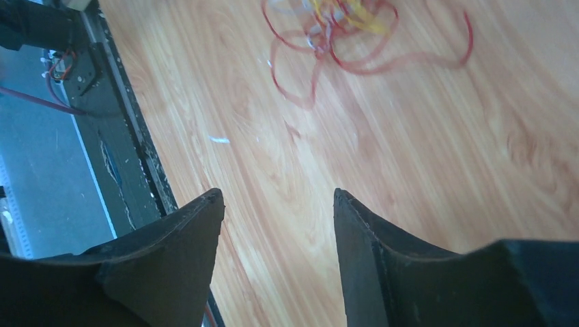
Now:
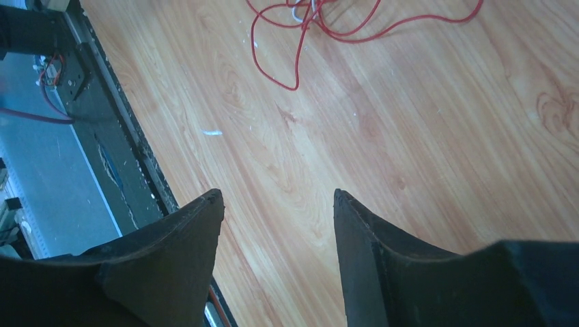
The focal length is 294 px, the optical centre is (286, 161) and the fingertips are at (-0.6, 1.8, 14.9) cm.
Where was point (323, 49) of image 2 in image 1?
[332, 77]
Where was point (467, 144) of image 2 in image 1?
[450, 170]
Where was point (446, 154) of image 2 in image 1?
[432, 178]
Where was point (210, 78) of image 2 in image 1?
[223, 90]
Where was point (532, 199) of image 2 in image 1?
[500, 222]
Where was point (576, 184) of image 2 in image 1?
[535, 211]
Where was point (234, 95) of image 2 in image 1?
[245, 107]
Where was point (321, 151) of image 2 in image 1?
[322, 165]
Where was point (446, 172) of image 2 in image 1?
[430, 193]
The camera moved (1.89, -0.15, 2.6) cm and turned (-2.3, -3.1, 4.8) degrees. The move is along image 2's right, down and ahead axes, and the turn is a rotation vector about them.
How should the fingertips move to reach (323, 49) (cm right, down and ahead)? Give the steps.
Same point in image 1: (332, 77)
Lens distortion: small
Corrected for the turn = (332, 77) rotated by (2.3, 3.1, -4.8) degrees = (341, 59)
Disparity in x = 341 - 323 = 18 px
Pixels from centre = 341 - 286 = 55 px
Depth = (focal length * move right - pixels from centre * move ahead) / disparity = (294 * 1.89 - 55 * 2.6) / 18 = (555.66 - 143) / 18 = 412.66 / 18 = 22.9 cm
Right of the camera = (x - centre x) * depth / focal length = (323 - 286) * 22.9 / 294 = 2.9 cm
Down from the camera = (y - centre y) * depth / focal length = (49 - 161) * 22.9 / 294 = -8.7 cm
Offset = (right, down, depth) - fingertips = (2.9, -8.7, 22.9) - (-0.6, 1.8, 14.9) = (3.5, -10.5, 8.0) cm
If I closed now, would that point be between the fingertips? no
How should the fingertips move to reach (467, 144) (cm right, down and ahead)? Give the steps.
Same point in image 1: (450, 170)
Lens distortion: small
Corrected for the turn = (450, 170) rotated by (2.3, 3.1, -4.8) degrees = (471, 143)
Disparity in x = 471 - 467 = 4 px, too small to triangulate
Depth by eye ~ 19.3 cm
Right of the camera = (x - centre x) * depth / focal length = (467 - 286) * 19.3 / 294 = 11.9 cm
Down from the camera = (y - centre y) * depth / focal length = (144 - 161) * 19.3 / 294 = -1.1 cm
Offset = (right, down, depth) - fingertips = (11.9, -1.1, 19.3) - (-0.6, 1.8, 14.9) = (12.5, -2.9, 4.4) cm
If I closed now, would that point be between the fingertips? no
